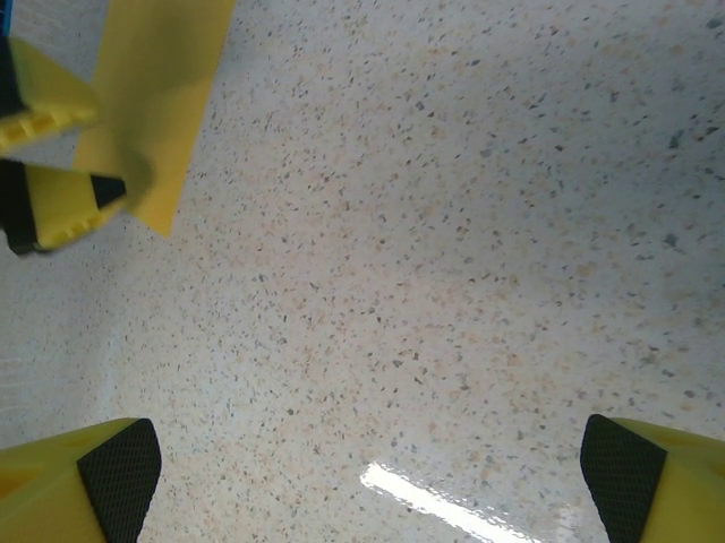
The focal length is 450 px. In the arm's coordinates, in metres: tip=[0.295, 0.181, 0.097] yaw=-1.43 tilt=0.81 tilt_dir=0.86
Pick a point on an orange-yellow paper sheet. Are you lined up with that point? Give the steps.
Orange-yellow paper sheet: pixel (162, 45)
Going straight down, the gripper lands at: (508, 390)
Gap right in the picture ≈ -0.244 m
Gap up in the picture ≈ 0.236 m
Picture right, in the arm's axes = (cos(yaw), sin(yaw)) = (cos(-1.43), sin(-1.43)) = (0.140, -0.990)
Picture up, in the arm's axes = (-sin(yaw), cos(yaw)) = (0.990, 0.140)
Move = gap right · picture right + gap up · picture up = -0.244 · (0.140, -0.990) + 0.236 · (0.990, 0.140) = (0.199, 0.275) m
Target = tip + move = (0.295, 0.181) + (0.199, 0.275) = (0.494, 0.456) m
Length of the move = √(0.199² + 0.275²) = 0.339 m
Lined up (within 0.02 m)? 0.339 ≥ 0.02, so no
